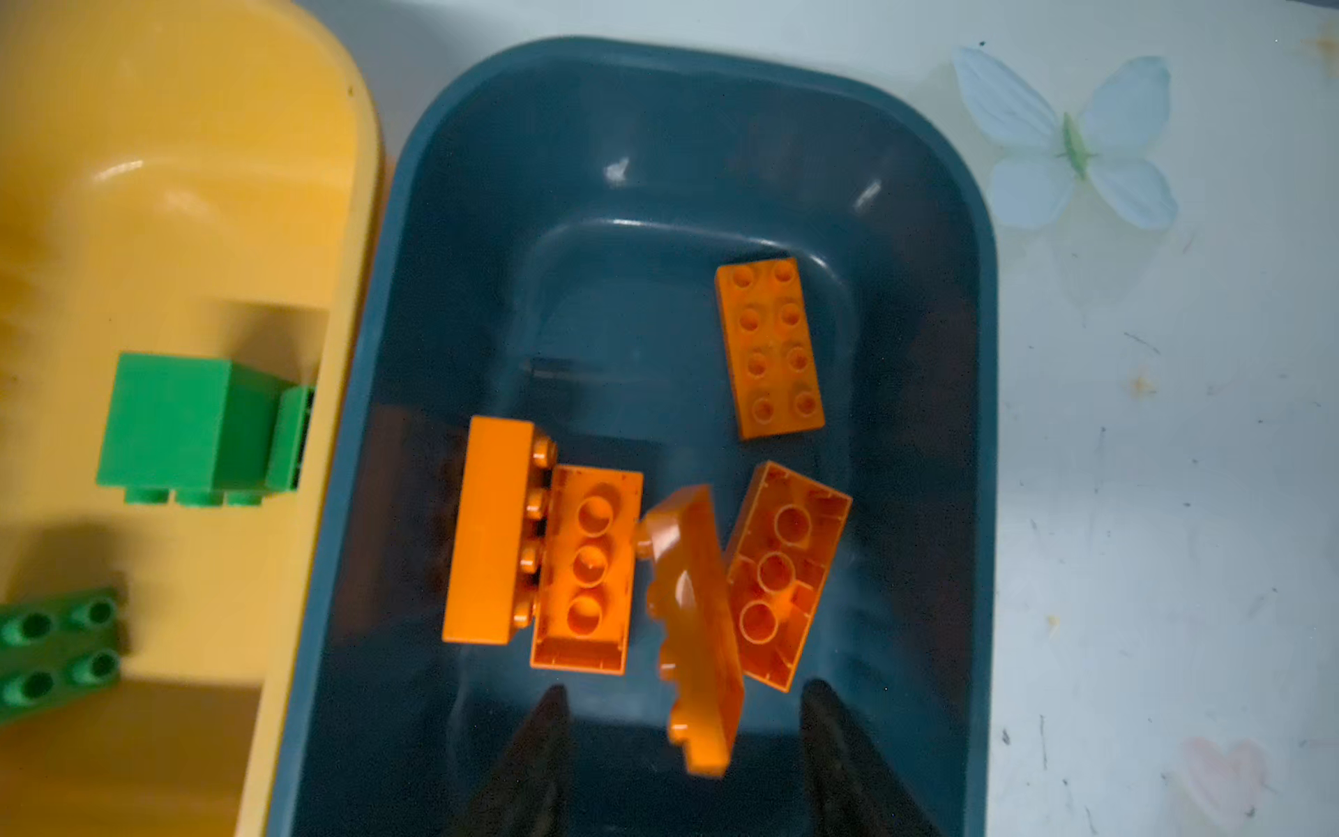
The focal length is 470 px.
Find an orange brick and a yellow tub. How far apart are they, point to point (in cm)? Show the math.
Orange brick: at (764, 323), depth ≈ 17.9 cm
Yellow tub: at (192, 144), depth ≈ 17.4 cm
Offset across the image ≈ 22.0 cm
Depth offset = 17.9 − 17.4 = 0.5 cm
Distance = √(offset across the image² + depth offset²) = √(22.0² + 0.5²) = 22.0 cm
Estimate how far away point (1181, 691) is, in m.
0.186
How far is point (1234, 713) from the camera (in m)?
0.187
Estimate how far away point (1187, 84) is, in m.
0.221
